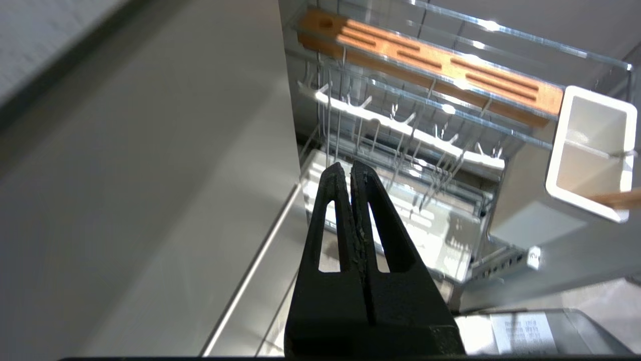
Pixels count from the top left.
depth of pixel (199,94)
Tell me briefly.
=> The distance between the lens and pixel (199,94) is 206 millimetres.
Could you figure out which of pixel (153,91) and pixel (55,73) is farther away? Use a full sentence.
=> In terms of distance to the camera, between pixel (153,91) and pixel (55,73) the larger belongs to pixel (153,91).
Looking at this photo, what's the depth of pixel (326,41)? Tell me briefly.
=> Pixel (326,41) is at a depth of 453 millimetres.
please estimate depth for pixel (90,233)
Tell me briefly.
=> Looking through the camera, pixel (90,233) is about 168 millimetres away.
